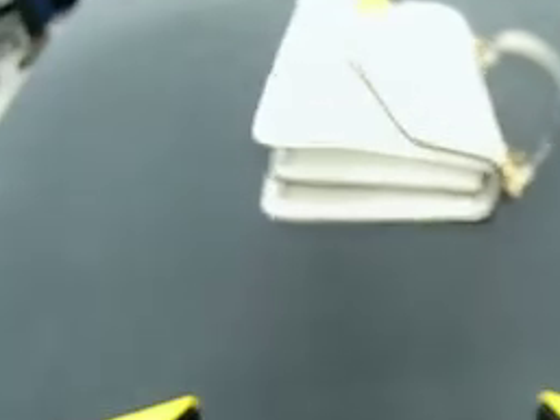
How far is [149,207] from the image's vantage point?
29.5cm

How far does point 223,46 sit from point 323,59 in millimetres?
175

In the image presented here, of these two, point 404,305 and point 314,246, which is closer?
point 404,305

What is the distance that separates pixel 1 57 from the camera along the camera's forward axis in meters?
2.426

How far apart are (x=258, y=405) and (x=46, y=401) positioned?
0.391 ft

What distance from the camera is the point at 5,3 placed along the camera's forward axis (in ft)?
9.000

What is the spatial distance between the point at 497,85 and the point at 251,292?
0.853 feet

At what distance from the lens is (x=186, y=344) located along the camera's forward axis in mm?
229

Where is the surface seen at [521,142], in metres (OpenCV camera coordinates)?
(0.169, -0.050, 0.295)

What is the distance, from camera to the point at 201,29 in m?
0.453

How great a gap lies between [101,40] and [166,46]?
0.342 feet

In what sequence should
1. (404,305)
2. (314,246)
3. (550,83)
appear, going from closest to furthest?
1. (404,305)
2. (314,246)
3. (550,83)

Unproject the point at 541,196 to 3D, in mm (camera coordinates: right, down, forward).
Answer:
(165, -10, 261)

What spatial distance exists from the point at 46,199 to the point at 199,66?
178 mm

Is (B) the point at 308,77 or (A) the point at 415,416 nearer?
(A) the point at 415,416

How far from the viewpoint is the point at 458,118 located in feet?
0.780

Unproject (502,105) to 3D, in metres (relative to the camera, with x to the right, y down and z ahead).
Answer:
(0.169, -0.084, 0.324)

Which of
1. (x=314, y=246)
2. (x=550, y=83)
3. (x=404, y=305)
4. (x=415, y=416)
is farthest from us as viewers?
(x=550, y=83)

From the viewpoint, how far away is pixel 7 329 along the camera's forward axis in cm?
24.7

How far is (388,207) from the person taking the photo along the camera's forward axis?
0.259 m

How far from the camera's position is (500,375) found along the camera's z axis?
0.637ft

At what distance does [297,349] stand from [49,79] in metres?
0.395
